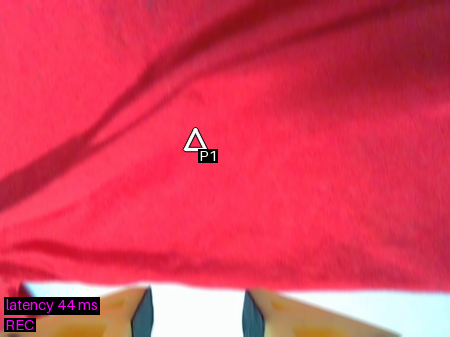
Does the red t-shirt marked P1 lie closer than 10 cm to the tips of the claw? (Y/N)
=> Y
